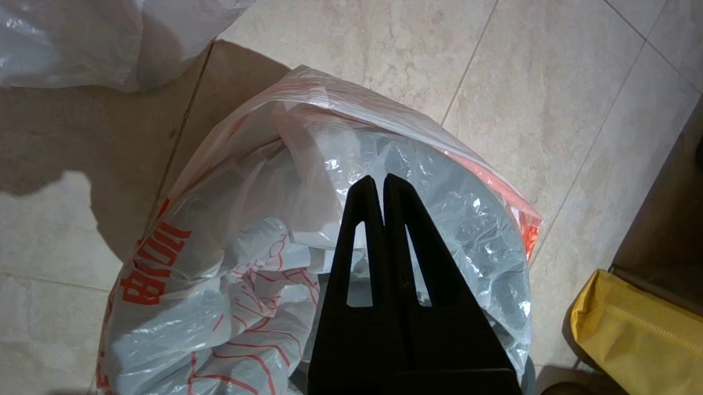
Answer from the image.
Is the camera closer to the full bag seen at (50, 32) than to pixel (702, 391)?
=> yep
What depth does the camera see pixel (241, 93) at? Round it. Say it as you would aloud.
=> forty-three centimetres
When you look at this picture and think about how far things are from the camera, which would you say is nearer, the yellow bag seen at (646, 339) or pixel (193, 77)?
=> pixel (193, 77)
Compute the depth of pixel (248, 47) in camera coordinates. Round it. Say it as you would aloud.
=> forty-two centimetres
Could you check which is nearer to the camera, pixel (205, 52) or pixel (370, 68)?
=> pixel (205, 52)
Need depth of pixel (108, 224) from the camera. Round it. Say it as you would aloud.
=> forty-one centimetres
